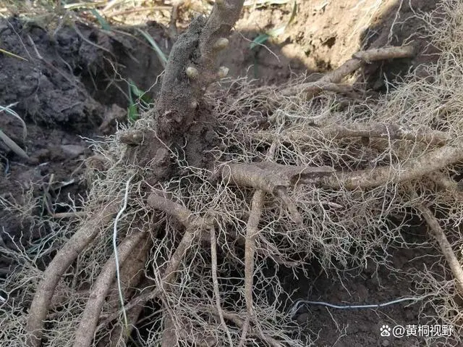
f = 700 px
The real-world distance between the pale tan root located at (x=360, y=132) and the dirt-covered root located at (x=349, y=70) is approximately 0.17 m.
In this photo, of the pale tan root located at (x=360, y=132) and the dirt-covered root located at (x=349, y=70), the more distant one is the dirt-covered root.
